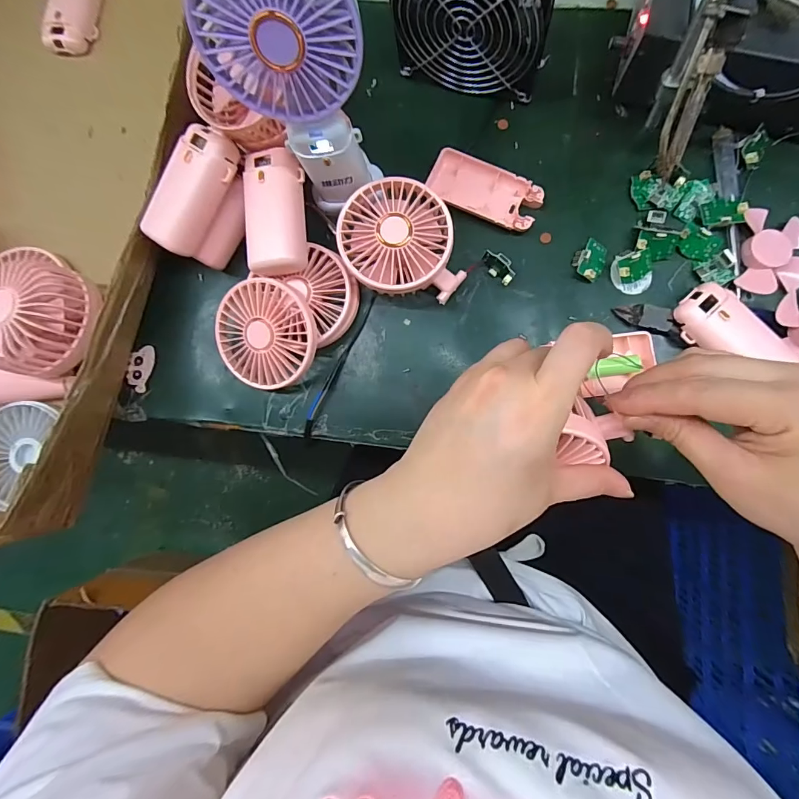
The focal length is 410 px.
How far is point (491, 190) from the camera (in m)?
0.346
